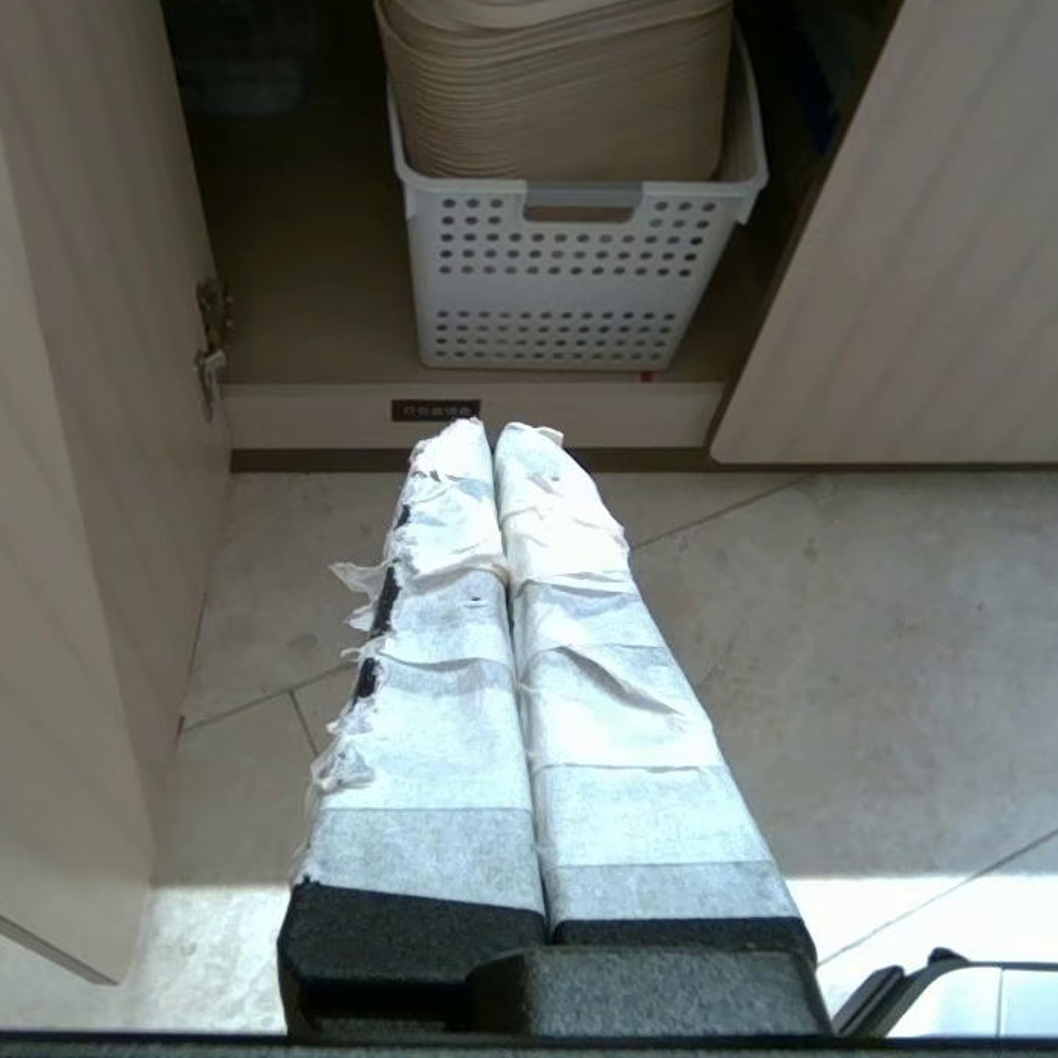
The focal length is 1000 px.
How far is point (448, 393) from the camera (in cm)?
79.3
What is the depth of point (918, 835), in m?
0.719
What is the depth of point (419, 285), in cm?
78.0
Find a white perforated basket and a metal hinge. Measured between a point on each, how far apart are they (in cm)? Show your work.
White perforated basket: pixel (560, 265), depth ≈ 75.1 cm
Metal hinge: pixel (213, 291), depth ≈ 74.7 cm
Difference across the image ≈ 26.3 cm
Depth difference = 75.1 - 74.7 = 0.4 cm
Total distance = sqrt(difference across the image^2 + depth difference^2) = sqrt(26.3^2 + 0.4^2) = 26.3 cm
